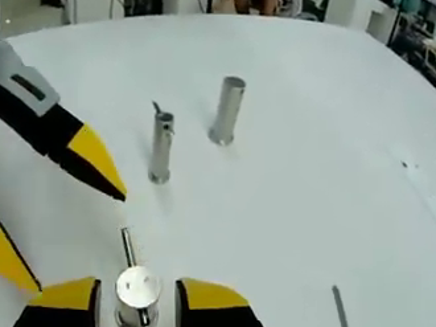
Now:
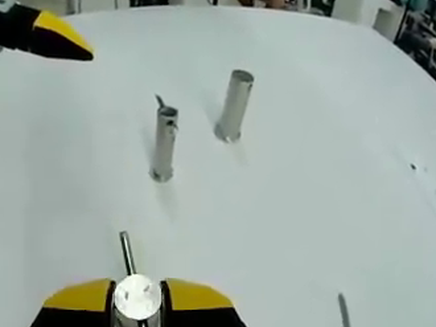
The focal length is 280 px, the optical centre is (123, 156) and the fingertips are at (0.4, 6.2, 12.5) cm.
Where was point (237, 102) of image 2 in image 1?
[230, 107]
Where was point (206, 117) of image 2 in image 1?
[200, 121]
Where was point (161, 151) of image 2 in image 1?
[158, 155]
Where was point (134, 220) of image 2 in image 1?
[133, 218]
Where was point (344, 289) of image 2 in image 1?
[338, 282]
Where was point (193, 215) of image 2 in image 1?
[190, 213]
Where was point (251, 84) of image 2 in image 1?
[243, 89]
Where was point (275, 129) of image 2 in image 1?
[266, 131]
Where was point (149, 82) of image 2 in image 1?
[145, 89]
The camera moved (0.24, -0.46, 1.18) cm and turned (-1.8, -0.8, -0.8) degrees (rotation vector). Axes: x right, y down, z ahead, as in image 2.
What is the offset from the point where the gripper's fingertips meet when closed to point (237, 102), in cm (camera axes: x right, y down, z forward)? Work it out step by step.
Match in image 1: (230, 107)
Lens distortion: too large to triangulate
Estimated depth: about 21.3 cm
Right of the camera: about 9.4 cm
Down from the camera: about -4.4 cm
Offset = (right, down, depth) - fingertips = (9.4, -4.4, 21.3) - (0.4, 6.2, 12.5) = (9.0, -10.6, 8.8) cm
Between the fingers? no
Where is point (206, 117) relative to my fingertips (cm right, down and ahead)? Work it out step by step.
Match in image 1: (200, 121)
Lens distortion: small
With the camera's turn undone = (200, 121) rotated by (1.8, 0.8, 0.8) degrees = (205, 113)
Disparity in y = 113 - 117 = -4 px, too small to triangulate
Estimated depth: about 26.7 cm
Right of the camera: about 8.3 cm
Down from the camera: about -3.9 cm
Offset = (right, down, depth) - fingertips = (8.3, -3.9, 26.7) - (0.4, 6.2, 12.5) = (7.9, -10.1, 14.2) cm
Between the fingers? no
